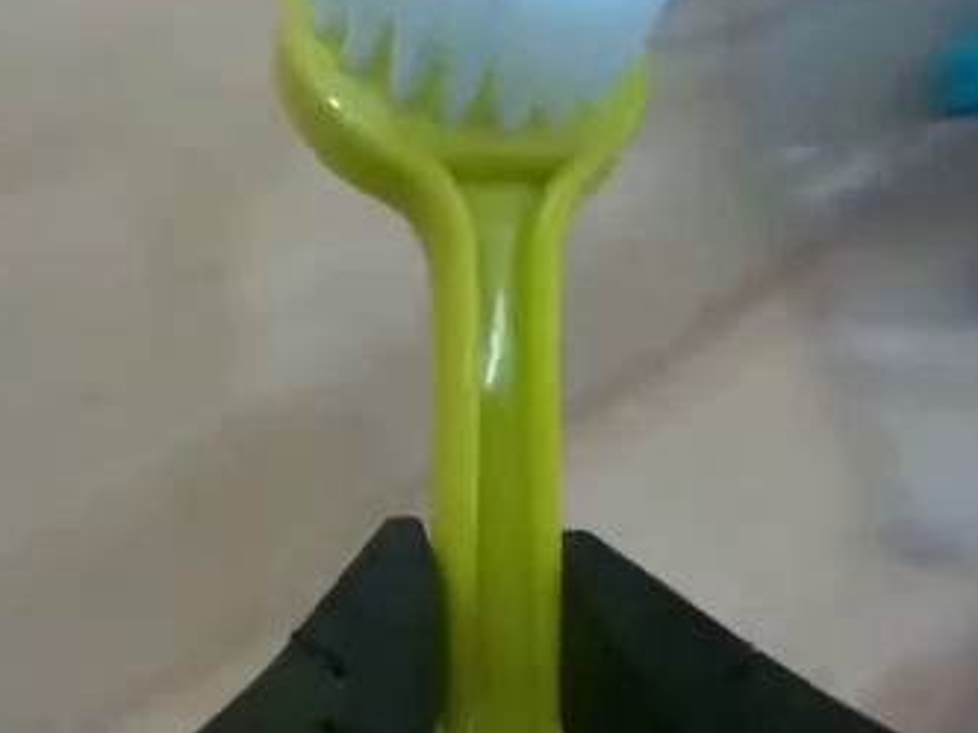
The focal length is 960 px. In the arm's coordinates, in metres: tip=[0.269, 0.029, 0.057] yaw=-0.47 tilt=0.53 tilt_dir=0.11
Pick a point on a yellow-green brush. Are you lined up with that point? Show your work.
Yellow-green brush: pixel (487, 425)
Where the gripper would land: (333, 497)
Offset right in the picture ≈ -0.010 m, after correcting for the viewing angle (in raw pixels, the point is right of the landing spot)
Offset up in the picture ≈ 0.018 m
Picture right, in the arm's axes = (cos(yaw), sin(yaw)) = (cos(-0.47), sin(-0.47)) = (0.892, -0.453)
Picture up, in the arm's axes = (-sin(yaw), cos(yaw)) = (0.453, 0.892)
Move = offset right × picture right + offset up × picture up = -0.010 × (0.892, -0.453) + 0.018 × (0.453, 0.892) = (-0.001, 0.021) m
Target = tip + move = (0.269, 0.029) + (-0.001, 0.021) = (0.268, 0.050) m
Length of the move = √((-0.001)² + 0.021²) = 0.021 m
Lined up (within 0.02 m)? 0.021 ≥ 0.02, so no
